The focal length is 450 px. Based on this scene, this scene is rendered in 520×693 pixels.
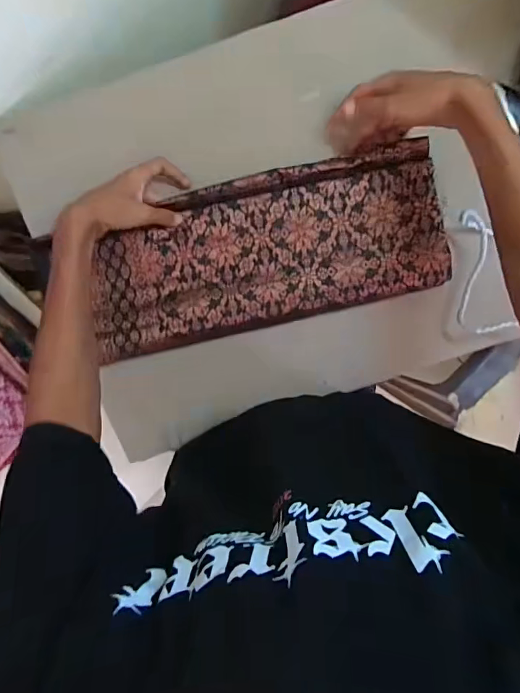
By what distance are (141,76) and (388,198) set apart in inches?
17.01

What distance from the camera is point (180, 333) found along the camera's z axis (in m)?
0.574

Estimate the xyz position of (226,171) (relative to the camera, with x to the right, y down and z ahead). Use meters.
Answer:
(-0.059, -0.314, 0.805)

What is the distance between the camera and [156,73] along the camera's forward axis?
696 mm

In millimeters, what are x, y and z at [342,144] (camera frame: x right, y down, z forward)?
(102, -251, 557)

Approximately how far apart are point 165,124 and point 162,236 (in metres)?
0.295

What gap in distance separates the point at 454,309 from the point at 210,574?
0.447 metres

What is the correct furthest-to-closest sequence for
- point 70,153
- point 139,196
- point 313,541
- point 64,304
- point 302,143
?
point 302,143 → point 70,153 → point 139,196 → point 64,304 → point 313,541

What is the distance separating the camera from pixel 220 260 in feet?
1.870

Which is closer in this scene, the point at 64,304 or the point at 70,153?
the point at 64,304

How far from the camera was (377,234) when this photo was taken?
56.1cm

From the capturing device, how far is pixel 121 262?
56.8 cm

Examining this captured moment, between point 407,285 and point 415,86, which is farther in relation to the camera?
point 407,285

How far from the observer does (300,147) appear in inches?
30.87

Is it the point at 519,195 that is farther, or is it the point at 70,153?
the point at 70,153

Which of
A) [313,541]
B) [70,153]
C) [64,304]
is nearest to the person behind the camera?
[313,541]

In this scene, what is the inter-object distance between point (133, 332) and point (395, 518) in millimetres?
391

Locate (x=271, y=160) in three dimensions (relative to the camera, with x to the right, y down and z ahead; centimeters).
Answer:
(2.0, -33.1, 79.9)

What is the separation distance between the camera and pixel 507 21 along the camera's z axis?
0.545 metres

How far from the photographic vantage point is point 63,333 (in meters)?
0.437

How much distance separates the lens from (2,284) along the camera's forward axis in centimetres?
70.9

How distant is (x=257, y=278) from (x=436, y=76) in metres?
0.282

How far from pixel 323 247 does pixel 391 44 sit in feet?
1.119
